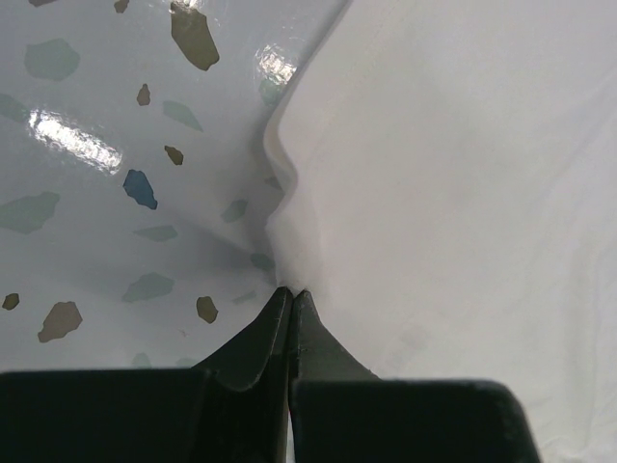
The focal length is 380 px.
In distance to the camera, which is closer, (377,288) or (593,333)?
(377,288)

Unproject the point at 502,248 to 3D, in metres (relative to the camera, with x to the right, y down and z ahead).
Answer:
(0.100, 0.007, 0.199)

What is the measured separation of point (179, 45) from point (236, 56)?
1.9 cm

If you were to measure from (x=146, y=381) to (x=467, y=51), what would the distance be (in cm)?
16.6

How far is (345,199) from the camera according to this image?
0.531 ft

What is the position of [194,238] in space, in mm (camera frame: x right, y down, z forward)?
(-48, 2, 149)

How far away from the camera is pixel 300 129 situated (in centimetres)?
14.5

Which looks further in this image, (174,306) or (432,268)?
(432,268)

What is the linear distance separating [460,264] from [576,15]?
0.396ft

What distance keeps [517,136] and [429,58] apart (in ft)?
0.198

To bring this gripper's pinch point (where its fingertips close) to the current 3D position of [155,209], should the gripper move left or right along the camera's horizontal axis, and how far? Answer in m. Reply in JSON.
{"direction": "left", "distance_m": 0.052}

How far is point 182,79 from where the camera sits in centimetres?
12.7

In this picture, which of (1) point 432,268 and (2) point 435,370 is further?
(2) point 435,370

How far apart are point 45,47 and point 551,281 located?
26.1 cm

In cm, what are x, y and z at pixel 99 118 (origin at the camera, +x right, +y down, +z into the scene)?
(-7.2, -3.9, 12.5)

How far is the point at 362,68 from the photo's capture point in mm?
143

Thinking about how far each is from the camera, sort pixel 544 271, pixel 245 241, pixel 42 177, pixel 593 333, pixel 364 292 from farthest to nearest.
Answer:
pixel 593 333, pixel 544 271, pixel 364 292, pixel 245 241, pixel 42 177

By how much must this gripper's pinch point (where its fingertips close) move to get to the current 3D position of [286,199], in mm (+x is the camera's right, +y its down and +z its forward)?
(-3, -39, 6)

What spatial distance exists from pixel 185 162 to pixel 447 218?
0.121 m

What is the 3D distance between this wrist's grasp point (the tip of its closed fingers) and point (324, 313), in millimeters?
39

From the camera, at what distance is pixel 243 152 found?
0.142 meters

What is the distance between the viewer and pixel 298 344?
0.089m

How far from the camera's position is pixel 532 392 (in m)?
0.259

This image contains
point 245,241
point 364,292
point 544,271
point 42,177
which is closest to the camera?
point 42,177

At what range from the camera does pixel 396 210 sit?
17.1 centimetres

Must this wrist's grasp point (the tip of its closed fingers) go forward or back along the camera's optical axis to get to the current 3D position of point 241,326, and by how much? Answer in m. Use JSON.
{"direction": "forward", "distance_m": 0.022}

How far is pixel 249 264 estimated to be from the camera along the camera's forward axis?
160 mm
